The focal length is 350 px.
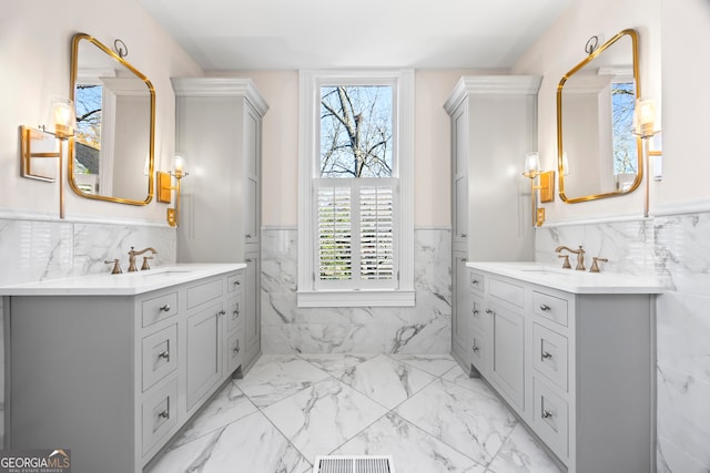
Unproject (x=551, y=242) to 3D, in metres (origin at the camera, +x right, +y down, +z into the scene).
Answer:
(1.43, 0.04, 2.51)

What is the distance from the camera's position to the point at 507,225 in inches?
108

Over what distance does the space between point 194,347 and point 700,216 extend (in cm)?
237

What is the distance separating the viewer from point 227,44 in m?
2.79

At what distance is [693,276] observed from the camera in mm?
1310

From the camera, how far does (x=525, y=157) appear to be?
2705 mm

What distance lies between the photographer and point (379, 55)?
296 cm

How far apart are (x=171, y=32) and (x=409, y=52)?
1.88 meters

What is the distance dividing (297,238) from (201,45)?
177cm

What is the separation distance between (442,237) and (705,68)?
206 centimetres

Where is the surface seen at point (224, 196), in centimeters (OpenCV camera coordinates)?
(-103, -32, 273)

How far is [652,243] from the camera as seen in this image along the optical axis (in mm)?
1642

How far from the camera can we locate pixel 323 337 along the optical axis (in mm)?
3154

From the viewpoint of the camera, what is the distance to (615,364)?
1414 mm

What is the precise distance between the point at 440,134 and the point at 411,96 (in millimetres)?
441

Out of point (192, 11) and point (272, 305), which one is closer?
point (192, 11)

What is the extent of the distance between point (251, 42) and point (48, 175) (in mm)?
1793

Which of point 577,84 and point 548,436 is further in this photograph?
point 577,84

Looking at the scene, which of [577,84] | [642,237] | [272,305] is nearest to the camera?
[642,237]

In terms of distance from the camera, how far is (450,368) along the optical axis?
2801 millimetres

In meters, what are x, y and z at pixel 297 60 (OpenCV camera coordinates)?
(-0.50, -1.54, 3.02)

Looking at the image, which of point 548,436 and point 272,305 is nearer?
point 548,436

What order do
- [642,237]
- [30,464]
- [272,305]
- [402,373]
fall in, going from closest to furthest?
[30,464] < [642,237] < [402,373] < [272,305]
